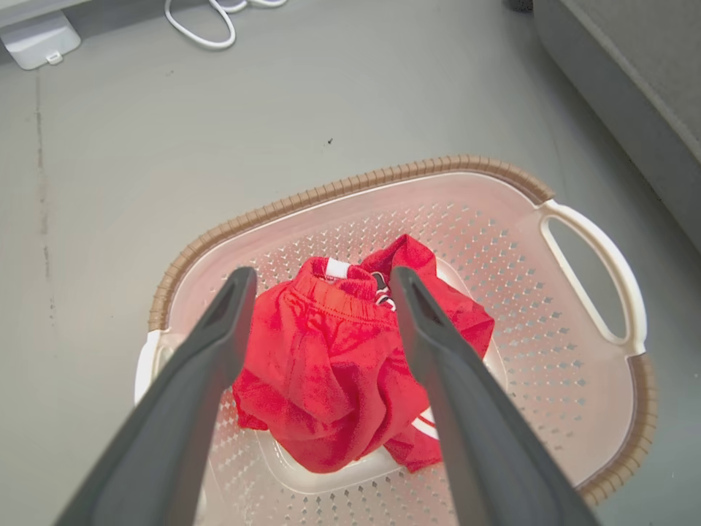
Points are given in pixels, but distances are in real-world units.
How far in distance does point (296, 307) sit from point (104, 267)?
288 mm

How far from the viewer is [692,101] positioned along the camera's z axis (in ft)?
1.022

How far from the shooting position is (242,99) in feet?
1.523

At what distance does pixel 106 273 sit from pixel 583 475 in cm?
44.9

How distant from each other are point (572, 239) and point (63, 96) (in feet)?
2.229

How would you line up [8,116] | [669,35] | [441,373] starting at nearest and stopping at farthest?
[441,373]
[669,35]
[8,116]

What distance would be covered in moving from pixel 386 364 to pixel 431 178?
143 mm

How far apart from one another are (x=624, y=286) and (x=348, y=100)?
0.382 m

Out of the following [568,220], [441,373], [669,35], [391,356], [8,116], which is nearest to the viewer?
[441,373]

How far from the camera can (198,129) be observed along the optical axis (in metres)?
0.445

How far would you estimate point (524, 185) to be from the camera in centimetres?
26.1

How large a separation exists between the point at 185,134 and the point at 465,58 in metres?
0.406

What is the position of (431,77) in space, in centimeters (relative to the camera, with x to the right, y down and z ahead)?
(11.4, -26.1, 49.4)

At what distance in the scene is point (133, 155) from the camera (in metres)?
0.428

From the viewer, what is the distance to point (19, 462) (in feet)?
1.035

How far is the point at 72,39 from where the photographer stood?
18.56 inches

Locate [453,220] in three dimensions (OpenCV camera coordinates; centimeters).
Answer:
(9.2, -3.9, 32.1)

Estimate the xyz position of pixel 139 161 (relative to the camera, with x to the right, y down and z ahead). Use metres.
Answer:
(-0.262, -0.127, 0.425)

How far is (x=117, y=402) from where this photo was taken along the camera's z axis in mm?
338

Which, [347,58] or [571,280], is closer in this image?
[571,280]

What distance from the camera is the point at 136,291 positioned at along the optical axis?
374 millimetres

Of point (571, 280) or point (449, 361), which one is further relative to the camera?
point (571, 280)

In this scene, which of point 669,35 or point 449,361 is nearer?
point 449,361
